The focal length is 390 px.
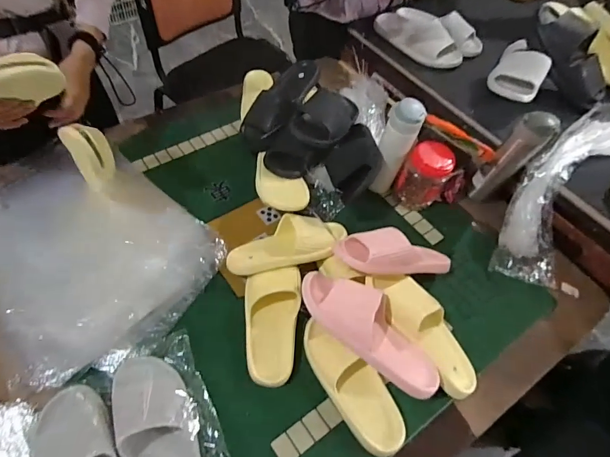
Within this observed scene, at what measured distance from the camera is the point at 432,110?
3.675ft

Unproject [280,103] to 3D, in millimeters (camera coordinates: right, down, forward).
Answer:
(-58, -288, 898)

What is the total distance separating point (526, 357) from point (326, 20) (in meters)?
1.000

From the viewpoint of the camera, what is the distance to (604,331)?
1650 millimetres

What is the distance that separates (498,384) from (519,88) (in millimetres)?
689

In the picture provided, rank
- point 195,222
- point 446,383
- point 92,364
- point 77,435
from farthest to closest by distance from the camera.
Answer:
1. point 195,222
2. point 446,383
3. point 92,364
4. point 77,435

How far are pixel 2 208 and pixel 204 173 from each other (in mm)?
416

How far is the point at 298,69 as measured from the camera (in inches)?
38.03

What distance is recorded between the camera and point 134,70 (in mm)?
2150

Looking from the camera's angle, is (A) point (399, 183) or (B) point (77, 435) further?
(A) point (399, 183)

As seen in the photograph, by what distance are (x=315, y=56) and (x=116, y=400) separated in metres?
1.097

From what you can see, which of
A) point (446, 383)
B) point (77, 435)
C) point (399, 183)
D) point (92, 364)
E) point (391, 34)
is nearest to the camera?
point (77, 435)

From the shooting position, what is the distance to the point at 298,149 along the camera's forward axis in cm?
81.0

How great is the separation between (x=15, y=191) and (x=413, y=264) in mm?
815

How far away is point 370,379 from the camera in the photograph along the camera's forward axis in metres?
0.662

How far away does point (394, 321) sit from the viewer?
69.1 centimetres

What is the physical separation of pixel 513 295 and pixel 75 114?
0.965 meters

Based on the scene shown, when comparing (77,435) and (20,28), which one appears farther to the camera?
(20,28)

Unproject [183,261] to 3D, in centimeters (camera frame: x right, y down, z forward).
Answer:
(-23.8, 6.5, 73.8)

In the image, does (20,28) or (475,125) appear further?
(475,125)

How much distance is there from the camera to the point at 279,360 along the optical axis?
0.662 metres

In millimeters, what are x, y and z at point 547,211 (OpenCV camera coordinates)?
(512, -36, 881)

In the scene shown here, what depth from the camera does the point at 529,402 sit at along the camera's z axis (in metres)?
0.985
